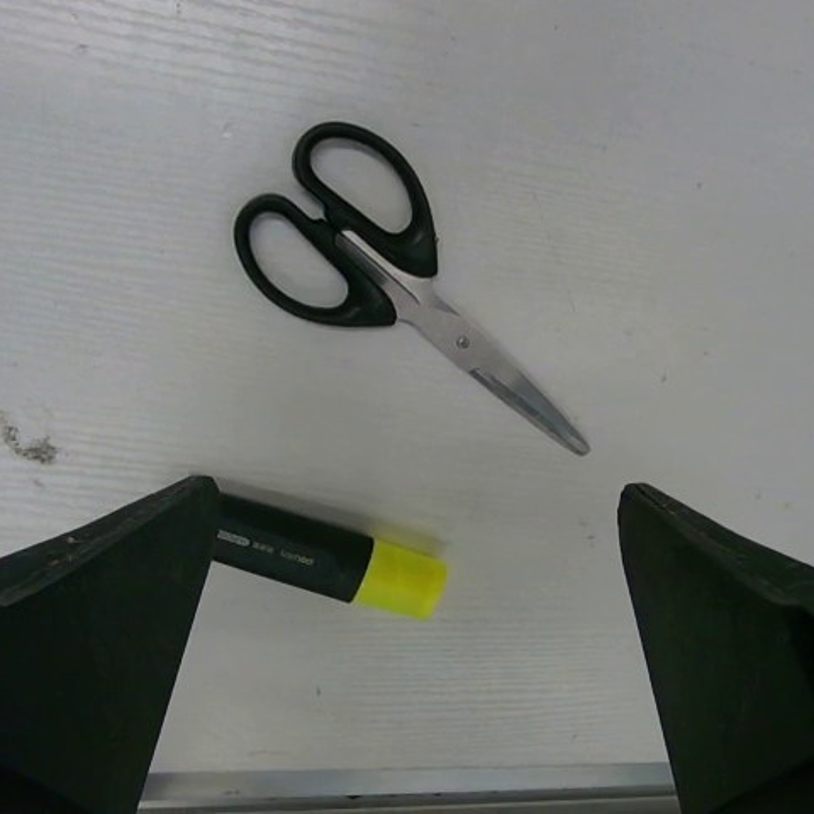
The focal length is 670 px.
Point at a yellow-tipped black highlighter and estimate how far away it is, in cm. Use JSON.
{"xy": [267, 541], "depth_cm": 23.8}
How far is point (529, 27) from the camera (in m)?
0.220
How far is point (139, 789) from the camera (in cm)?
11.4
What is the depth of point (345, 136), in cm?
21.2
